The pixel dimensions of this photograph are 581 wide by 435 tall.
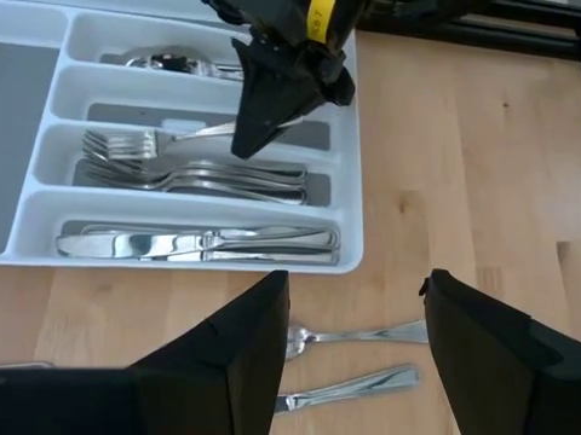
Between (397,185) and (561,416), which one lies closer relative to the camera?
(561,416)

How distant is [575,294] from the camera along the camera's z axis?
0.36 meters

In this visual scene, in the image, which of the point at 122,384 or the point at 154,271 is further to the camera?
the point at 154,271

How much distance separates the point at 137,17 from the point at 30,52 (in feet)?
0.38

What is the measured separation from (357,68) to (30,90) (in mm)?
327

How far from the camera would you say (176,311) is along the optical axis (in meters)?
0.34

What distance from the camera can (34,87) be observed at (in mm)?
392

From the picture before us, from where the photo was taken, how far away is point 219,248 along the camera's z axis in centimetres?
34.6

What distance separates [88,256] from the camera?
32.9cm

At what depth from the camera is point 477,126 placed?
0.42m

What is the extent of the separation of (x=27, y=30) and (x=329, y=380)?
0.43 m

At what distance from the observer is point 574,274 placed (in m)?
0.37

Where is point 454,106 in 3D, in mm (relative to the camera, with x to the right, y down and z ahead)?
(187, -126, 431)

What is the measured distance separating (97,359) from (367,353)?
218 millimetres

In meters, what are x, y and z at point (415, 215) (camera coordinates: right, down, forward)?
(0.125, -0.002, 0.381)

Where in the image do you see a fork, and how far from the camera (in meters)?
(183,137), 0.351 meters

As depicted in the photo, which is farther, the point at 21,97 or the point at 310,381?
the point at 21,97

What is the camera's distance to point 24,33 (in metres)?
0.40
